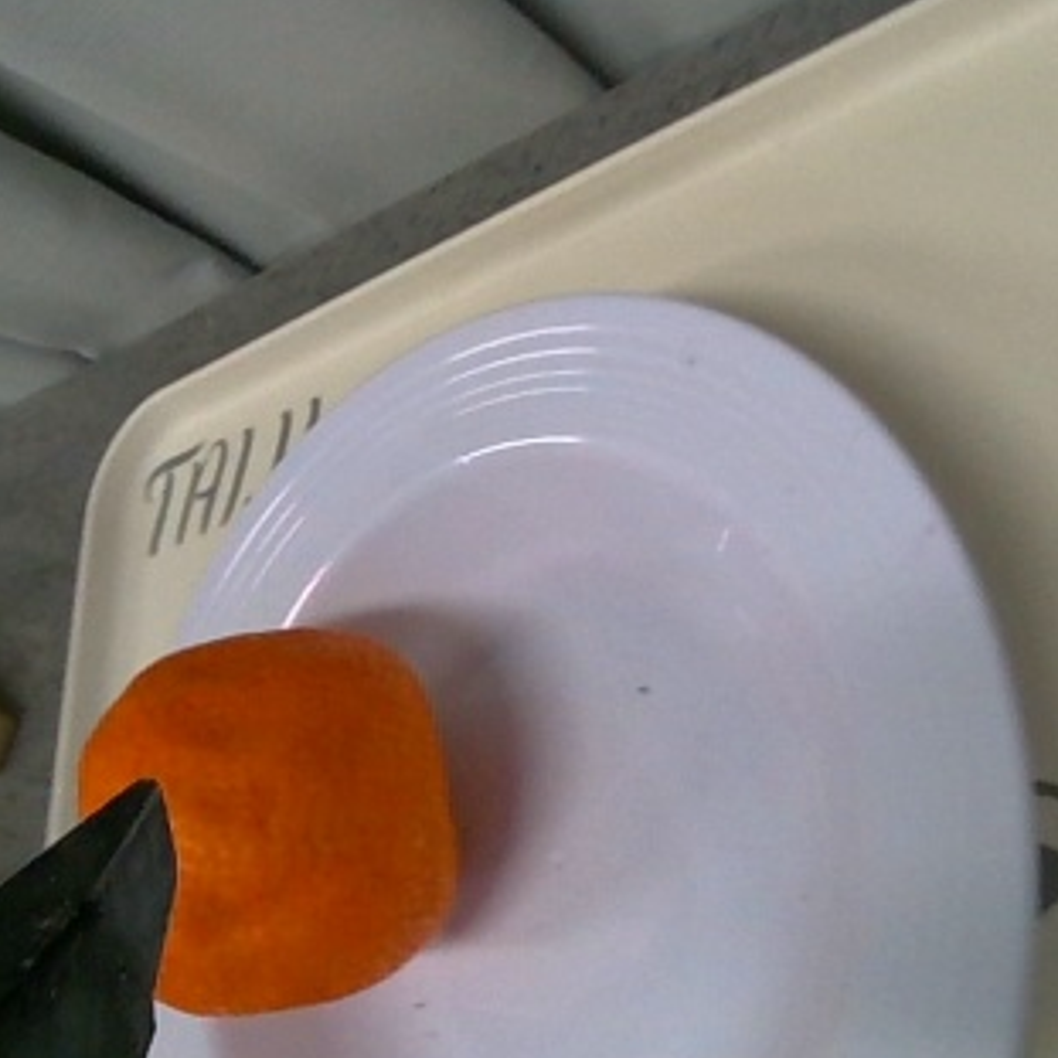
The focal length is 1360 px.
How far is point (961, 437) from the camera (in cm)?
24.6
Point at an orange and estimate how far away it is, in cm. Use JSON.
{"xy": [290, 750], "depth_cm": 24.7}
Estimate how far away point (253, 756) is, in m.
0.245
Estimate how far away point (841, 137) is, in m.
0.282
